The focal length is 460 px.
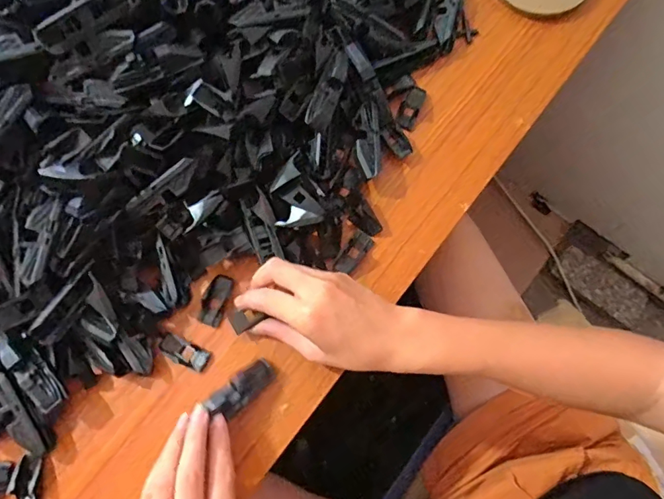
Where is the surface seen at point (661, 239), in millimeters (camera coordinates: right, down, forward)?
(770, -22, 1080)

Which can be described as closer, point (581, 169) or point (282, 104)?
point (282, 104)

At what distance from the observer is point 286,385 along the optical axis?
37.2 centimetres

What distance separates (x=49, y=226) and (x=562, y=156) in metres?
1.117

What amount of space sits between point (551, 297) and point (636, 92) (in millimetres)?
456

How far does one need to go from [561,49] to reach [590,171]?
0.767 meters

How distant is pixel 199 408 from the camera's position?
1.073ft

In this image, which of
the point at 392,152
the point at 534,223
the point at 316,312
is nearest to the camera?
the point at 316,312

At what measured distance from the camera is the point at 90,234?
35.2cm

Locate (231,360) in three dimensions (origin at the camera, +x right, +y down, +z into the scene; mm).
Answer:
(-82, 90, 376)

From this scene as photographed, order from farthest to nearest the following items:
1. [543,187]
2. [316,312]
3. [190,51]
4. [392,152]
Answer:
1. [543,187]
2. [392,152]
3. [190,51]
4. [316,312]

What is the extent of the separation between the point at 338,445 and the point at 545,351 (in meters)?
0.477

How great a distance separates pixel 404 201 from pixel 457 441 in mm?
314

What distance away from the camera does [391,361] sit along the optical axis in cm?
33.5

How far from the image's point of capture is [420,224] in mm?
408

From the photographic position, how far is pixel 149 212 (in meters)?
0.369

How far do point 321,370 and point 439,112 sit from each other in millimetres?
256

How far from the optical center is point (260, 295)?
1.102 feet

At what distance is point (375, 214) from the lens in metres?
0.408

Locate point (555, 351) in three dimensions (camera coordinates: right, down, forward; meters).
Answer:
(0.160, 0.073, 0.331)

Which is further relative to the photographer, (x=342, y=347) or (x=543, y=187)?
(x=543, y=187)

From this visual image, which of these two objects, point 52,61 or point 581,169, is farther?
point 581,169

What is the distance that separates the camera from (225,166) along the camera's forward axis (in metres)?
0.368
